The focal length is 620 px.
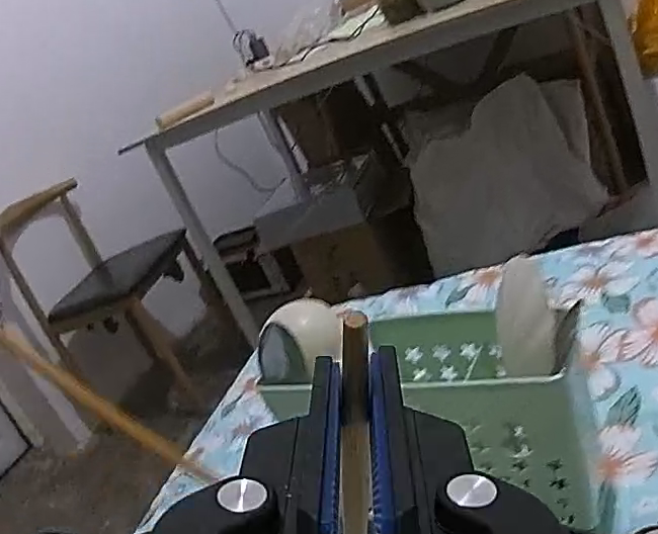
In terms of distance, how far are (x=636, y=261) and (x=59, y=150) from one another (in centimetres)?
179.6

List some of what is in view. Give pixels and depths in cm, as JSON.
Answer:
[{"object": "wooden chair", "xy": [114, 283], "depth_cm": 158.7}, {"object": "cluttered desk", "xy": [408, 30], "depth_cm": 108.7}, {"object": "green utensil caddy", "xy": [499, 415], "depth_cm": 28.8}]

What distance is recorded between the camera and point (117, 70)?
2100 millimetres

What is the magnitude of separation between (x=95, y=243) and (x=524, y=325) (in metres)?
1.837

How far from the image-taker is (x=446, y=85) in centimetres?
204.6

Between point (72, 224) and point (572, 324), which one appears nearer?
point (572, 324)

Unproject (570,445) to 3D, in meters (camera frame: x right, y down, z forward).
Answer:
(0.116, 0.089, 0.279)

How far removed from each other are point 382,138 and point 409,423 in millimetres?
2295

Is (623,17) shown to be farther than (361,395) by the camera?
Yes

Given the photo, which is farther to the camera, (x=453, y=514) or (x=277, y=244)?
(x=277, y=244)

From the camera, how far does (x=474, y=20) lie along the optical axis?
102.2 cm

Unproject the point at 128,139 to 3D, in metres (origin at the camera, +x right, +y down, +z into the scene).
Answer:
(-0.715, -0.445, 2.100)

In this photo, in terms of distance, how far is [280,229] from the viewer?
1.621 meters

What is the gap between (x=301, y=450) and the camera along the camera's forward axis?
0.093m

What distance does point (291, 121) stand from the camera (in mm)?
2082

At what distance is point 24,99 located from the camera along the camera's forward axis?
5.758 ft

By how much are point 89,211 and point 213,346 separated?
0.598m

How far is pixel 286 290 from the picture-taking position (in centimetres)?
213.6
